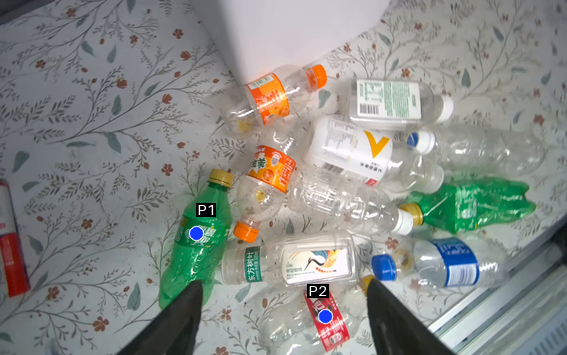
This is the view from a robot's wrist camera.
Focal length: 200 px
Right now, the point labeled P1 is 16.7cm from the gripper tips.
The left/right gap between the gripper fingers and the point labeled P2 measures 4.8cm to the right.
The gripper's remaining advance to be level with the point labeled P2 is 7.2cm.
